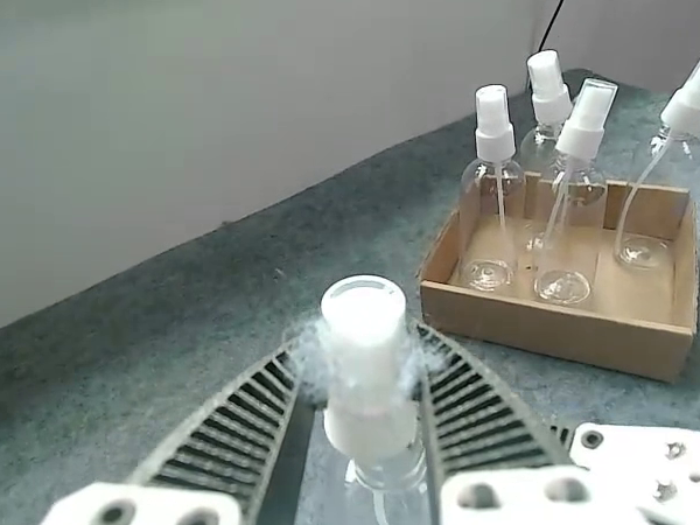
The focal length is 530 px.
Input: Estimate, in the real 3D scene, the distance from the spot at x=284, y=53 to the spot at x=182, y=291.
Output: Approximately 221 mm.
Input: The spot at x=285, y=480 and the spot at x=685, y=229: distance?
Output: Approximately 375 mm.
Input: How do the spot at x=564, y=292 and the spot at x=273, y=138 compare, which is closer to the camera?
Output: The spot at x=564, y=292.
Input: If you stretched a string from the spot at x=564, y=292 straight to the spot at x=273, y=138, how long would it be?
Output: Approximately 287 mm.
